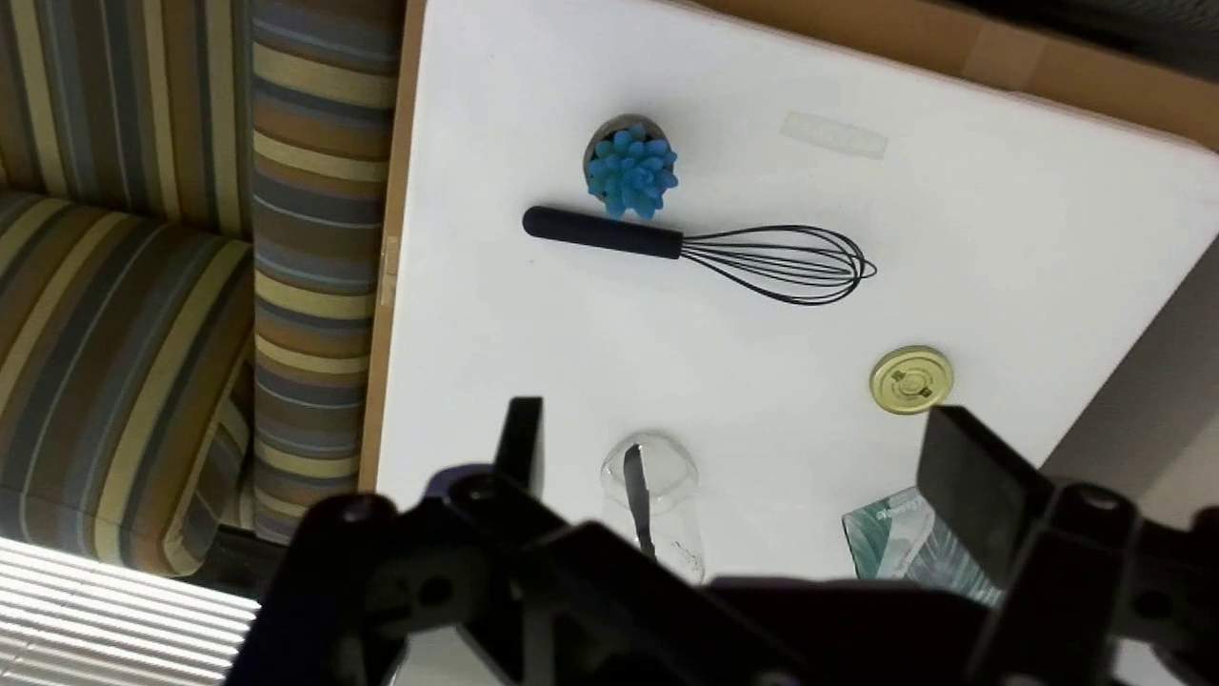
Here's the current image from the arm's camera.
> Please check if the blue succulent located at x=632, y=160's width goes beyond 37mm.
yes
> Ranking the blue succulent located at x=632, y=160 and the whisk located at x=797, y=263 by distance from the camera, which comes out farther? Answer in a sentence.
From the camera's viewpoint, the farther of the blue succulent located at x=632, y=160 and the whisk located at x=797, y=263 is the whisk.
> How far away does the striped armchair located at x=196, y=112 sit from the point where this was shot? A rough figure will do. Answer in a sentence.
Along the camera's viewing axis, the striped armchair located at x=196, y=112 is 75cm out.
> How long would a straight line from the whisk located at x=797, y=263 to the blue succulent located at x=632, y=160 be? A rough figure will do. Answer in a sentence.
The direct distance between the whisk located at x=797, y=263 and the blue succulent located at x=632, y=160 works out to 18cm.
